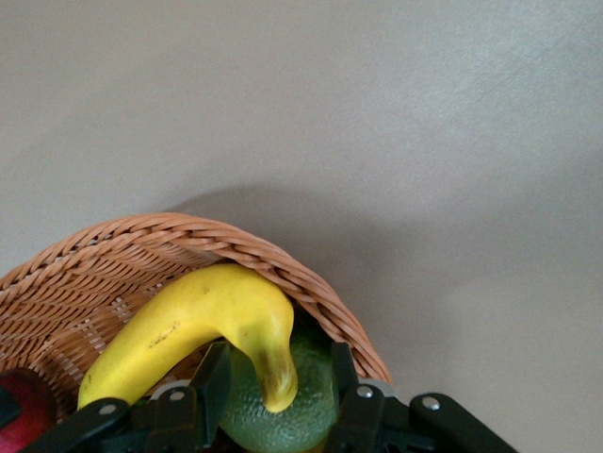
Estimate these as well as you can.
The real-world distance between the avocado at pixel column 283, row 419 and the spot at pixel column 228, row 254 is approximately 7.9 cm.
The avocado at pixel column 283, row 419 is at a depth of 16.0 cm.
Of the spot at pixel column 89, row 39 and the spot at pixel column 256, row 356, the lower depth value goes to the spot at pixel column 256, row 356.
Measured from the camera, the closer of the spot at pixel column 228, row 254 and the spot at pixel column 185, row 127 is the spot at pixel column 228, row 254.
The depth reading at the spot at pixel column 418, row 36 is 21.3 cm.
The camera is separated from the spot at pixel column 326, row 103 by 22.7 cm.
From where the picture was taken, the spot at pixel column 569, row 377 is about 22.3 cm away.
